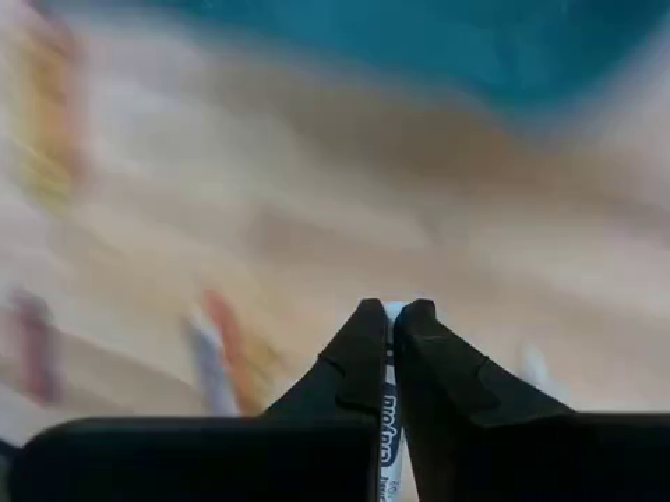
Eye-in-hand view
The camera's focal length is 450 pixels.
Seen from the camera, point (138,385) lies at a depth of 12.4 in.
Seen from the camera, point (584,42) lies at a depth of 6.3 in.
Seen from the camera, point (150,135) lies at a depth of 9.7 in.
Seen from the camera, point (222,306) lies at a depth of 10.5 in.
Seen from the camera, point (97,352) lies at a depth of 12.5 in.
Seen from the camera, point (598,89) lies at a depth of 6.6 in.
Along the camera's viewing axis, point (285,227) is 9.3 in out.
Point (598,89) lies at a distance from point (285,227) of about 6.0 in.
